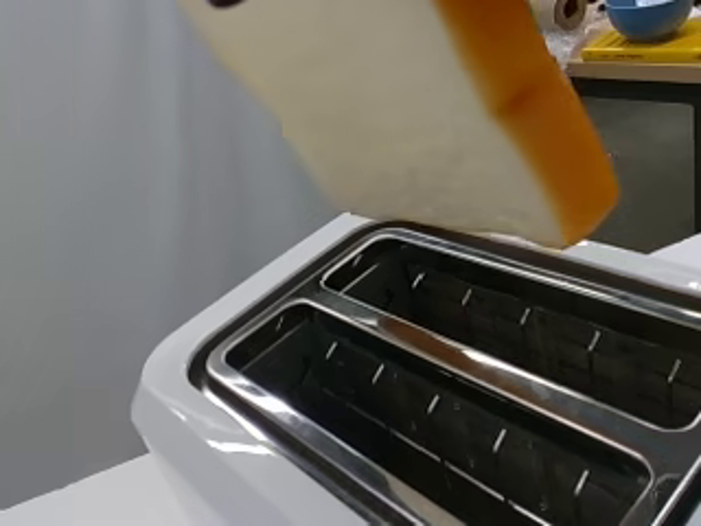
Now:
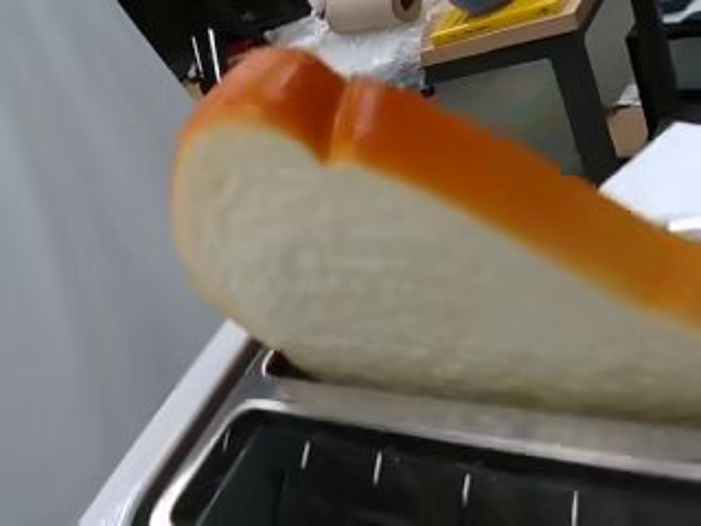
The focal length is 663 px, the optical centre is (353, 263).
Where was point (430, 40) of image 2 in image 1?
[581, 53]
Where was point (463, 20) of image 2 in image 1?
[618, 44]
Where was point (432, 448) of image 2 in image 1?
[418, 366]
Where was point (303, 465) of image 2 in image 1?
[327, 357]
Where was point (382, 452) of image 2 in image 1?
[384, 364]
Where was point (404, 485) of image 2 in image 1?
[392, 391]
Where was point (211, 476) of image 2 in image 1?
[261, 341]
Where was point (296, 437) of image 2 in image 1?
[329, 336]
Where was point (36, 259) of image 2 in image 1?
[164, 149]
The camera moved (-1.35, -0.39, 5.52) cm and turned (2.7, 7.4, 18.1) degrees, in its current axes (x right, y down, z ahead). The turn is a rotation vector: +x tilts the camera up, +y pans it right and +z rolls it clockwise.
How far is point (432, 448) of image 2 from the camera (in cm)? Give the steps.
In image 1: (418, 366)
Lens distortion: small
Corrected for the turn = (418, 366) rotated by (-2.7, -7.4, -18.1) degrees = (367, 385)
Shift in x = 367 - 432 = -65 px
Pixels from centre = 367 - 353 = 14 px
Depth = (focal length × move right - pixels from centre × move ahead) / shift = (663 × (-1.35) - 14 × 5.52) / (-65) = (-895.05 - 77.28) / (-65) = -972.33 / (-65) = 15.0 cm
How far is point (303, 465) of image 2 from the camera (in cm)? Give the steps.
In image 1: (327, 357)
Lens distortion: small
Corrected for the turn = (327, 357) rotated by (-2.7, -7.4, -18.1) degrees = (277, 407)
Shift in y = 407 - 465 = -58 px
Pixels from centre = 407 - 263 = 144 px
Depth = (focal length × move down - pixels from centre × move ahead) / shift = (663 × (-0.39) - 144 × 5.52) / (-58) = (-258.57 - 794.88) / (-58) = -1053.45 / (-58) = 18.2 cm
